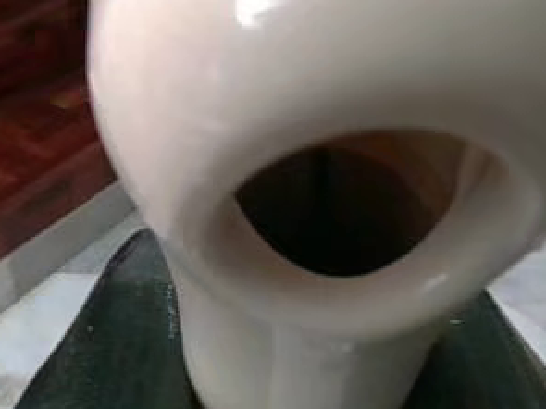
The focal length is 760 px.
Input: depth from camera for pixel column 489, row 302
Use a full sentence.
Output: The scene depth at pixel column 489, row 302 is 8.0 cm.
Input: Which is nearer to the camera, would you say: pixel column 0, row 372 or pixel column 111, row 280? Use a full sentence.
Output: For pixel column 0, row 372 versus pixel column 111, row 280, closer to the camera is pixel column 111, row 280.
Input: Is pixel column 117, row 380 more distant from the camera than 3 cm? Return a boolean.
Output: True
